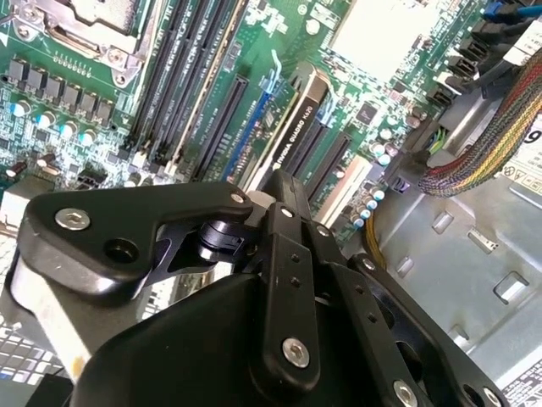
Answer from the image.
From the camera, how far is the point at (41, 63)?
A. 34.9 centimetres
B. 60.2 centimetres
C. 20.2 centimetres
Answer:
C.
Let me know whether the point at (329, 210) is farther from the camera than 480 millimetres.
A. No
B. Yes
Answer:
A.
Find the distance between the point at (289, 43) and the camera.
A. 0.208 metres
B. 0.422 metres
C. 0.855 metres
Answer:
A.
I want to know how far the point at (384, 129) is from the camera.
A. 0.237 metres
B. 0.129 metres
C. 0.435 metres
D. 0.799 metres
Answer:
A.
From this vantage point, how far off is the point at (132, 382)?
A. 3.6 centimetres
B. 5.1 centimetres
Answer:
B.
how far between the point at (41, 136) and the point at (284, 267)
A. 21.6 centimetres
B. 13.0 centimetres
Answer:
A.
